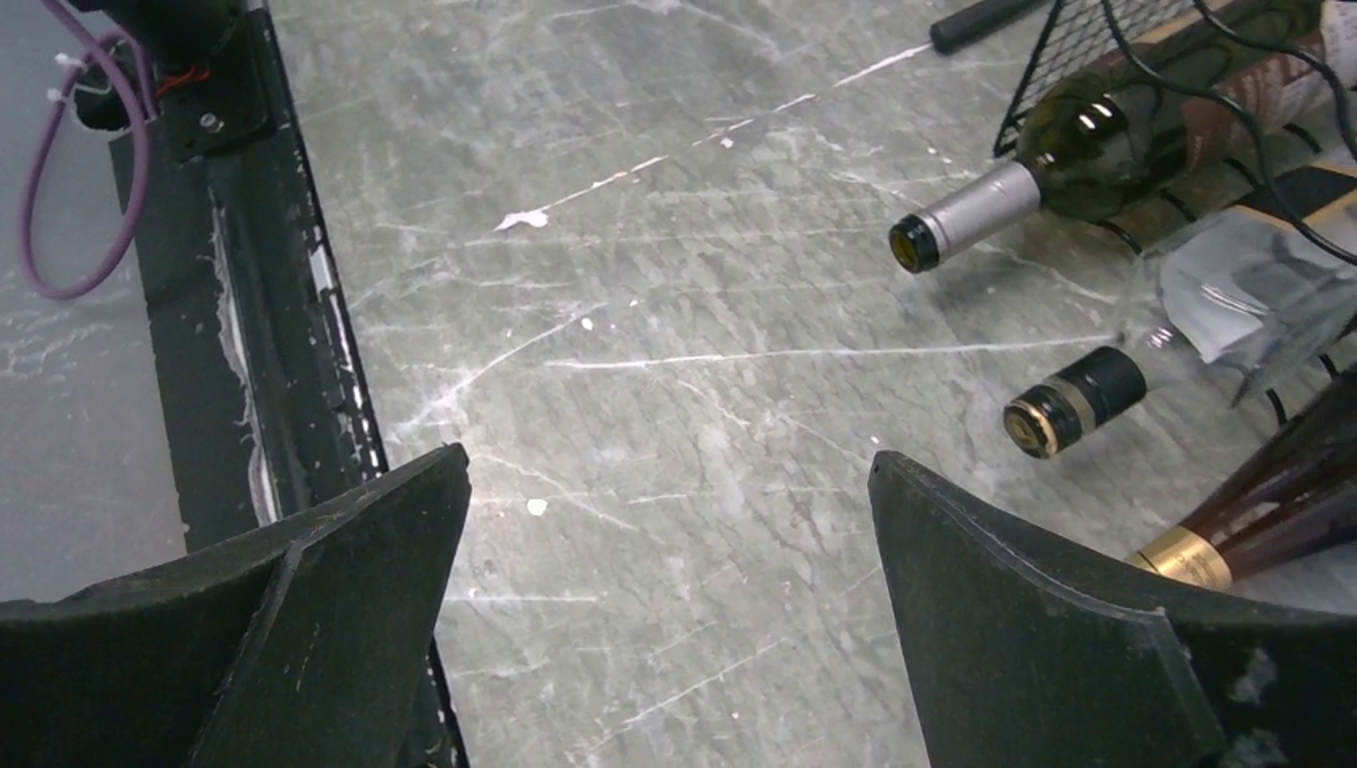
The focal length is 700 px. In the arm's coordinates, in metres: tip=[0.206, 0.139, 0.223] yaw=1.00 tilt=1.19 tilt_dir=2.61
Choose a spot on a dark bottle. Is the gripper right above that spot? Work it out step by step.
Dark bottle: at (1279, 516)
Where the gripper would land: (729, 551)
Error right in the image ≈ 0.232 m
Error up in the image ≈ 0.007 m
Image right, in the arm's axes = (cos(yaw), sin(yaw)) = (cos(1.00), sin(1.00)) = (0.540, 0.841)
Image up, in the arm's axes = (-sin(yaw), cos(yaw)) = (-0.841, 0.540)
Move = error right × image right + error up × image up = 0.232 × (0.540, 0.841) + 0.007 × (-0.841, 0.540) = (0.119, 0.199) m
New position = tip + move = (0.206, 0.139) + (0.119, 0.199) = (0.325, 0.338) m
Distance to move = √(0.119² + 0.199²) = 0.232 m
Lined up (within 0.02 m)? 0.232 ≥ 0.02, so no
